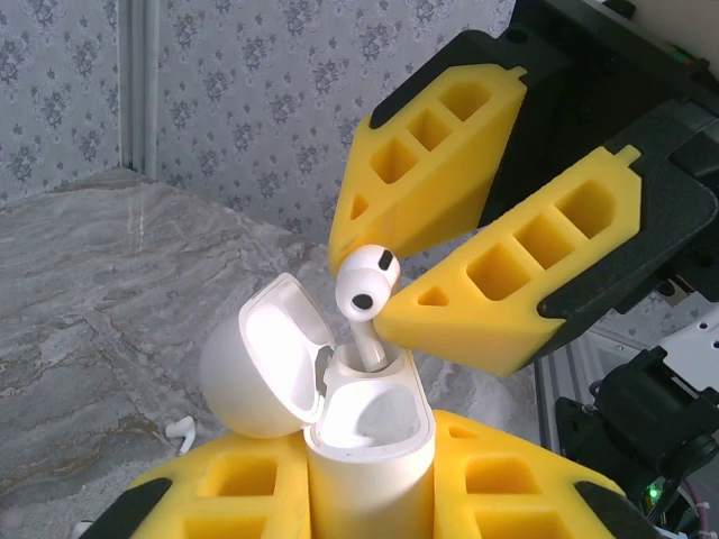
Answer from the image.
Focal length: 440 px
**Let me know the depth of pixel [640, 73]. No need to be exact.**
About 10 cm.

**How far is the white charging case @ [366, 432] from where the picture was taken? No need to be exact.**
About 7 cm.

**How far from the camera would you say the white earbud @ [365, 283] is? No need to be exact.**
About 9 cm.

